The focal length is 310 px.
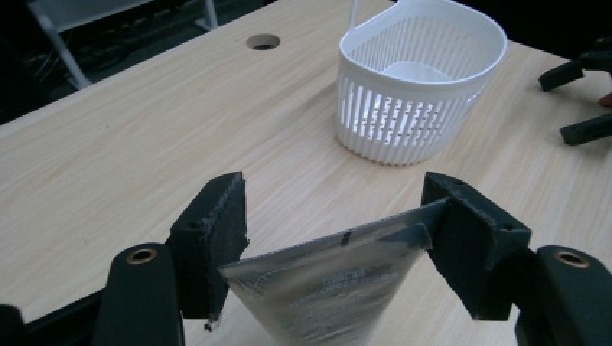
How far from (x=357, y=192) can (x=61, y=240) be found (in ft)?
0.826

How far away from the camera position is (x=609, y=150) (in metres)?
0.326

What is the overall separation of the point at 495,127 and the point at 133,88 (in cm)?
42.7

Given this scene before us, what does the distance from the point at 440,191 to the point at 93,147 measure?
34.6 cm

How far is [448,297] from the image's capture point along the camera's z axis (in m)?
0.229

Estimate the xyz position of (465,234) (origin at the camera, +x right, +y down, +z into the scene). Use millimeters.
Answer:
(39, 15, 77)

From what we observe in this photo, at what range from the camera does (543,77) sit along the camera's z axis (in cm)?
37.9

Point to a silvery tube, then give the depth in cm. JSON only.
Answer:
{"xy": [328, 287], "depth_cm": 7.6}

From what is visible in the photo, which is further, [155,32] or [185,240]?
[155,32]

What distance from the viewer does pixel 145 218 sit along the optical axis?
267 mm

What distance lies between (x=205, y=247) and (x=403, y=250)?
1.87 inches

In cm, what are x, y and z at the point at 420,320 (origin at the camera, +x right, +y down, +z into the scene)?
(8.1, 10.4, 21.9)

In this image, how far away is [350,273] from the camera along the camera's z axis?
0.075 meters

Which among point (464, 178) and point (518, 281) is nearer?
point (518, 281)

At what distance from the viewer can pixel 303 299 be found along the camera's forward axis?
0.253 feet

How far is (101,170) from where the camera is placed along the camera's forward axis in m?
0.300

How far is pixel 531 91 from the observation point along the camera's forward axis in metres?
0.391

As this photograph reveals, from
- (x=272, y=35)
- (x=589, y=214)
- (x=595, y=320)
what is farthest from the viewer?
(x=272, y=35)
